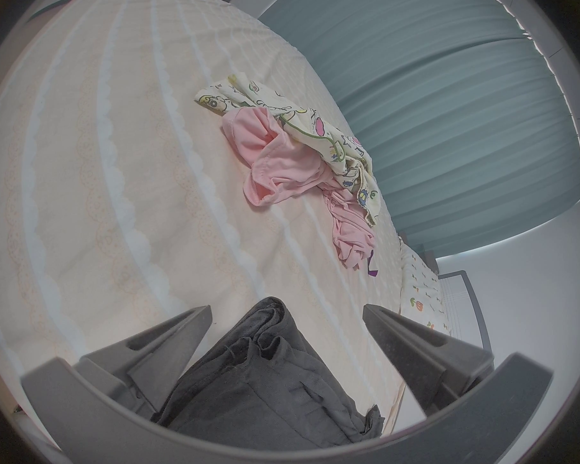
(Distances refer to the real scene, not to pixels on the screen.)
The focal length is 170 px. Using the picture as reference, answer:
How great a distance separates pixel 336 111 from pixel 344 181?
81.5 cm

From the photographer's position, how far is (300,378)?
0.145 metres

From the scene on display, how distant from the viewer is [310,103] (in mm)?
480

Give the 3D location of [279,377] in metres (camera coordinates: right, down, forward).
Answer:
(-0.009, 0.146, 0.132)

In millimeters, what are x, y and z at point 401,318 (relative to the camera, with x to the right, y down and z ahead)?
(55, 43, 66)

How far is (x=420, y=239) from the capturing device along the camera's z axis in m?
1.310

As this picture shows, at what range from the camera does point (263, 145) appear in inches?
7.44

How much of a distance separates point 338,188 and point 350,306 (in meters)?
0.232

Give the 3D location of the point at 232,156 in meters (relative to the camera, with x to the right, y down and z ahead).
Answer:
(-0.069, -0.091, 0.183)

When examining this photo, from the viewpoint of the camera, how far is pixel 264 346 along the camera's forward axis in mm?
135

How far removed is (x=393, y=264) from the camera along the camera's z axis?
27.64 inches

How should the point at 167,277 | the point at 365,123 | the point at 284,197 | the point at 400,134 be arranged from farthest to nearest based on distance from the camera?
1. the point at 365,123
2. the point at 400,134
3. the point at 284,197
4. the point at 167,277

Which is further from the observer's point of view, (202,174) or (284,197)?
(284,197)

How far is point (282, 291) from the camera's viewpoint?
18.9 cm

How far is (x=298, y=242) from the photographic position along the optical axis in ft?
0.762

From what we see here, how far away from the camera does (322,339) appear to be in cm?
21.8

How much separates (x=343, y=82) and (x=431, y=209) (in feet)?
4.272

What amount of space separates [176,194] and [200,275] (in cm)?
7.4

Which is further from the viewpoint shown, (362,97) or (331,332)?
(362,97)

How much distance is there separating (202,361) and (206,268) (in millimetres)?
79

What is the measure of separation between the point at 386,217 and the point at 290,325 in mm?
923

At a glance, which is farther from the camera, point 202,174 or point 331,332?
point 331,332

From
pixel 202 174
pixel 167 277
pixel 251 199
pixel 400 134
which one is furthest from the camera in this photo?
pixel 400 134
